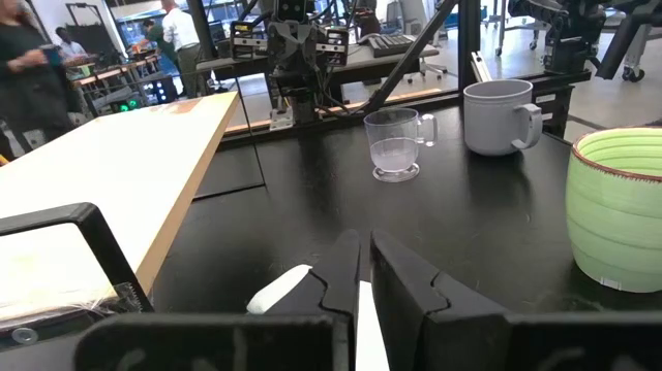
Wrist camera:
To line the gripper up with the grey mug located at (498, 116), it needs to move 20 cm to the right.
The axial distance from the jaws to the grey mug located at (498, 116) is 35 cm.
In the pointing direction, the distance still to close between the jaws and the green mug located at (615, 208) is 10 cm.
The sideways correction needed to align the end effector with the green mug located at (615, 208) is 17 cm to the right.
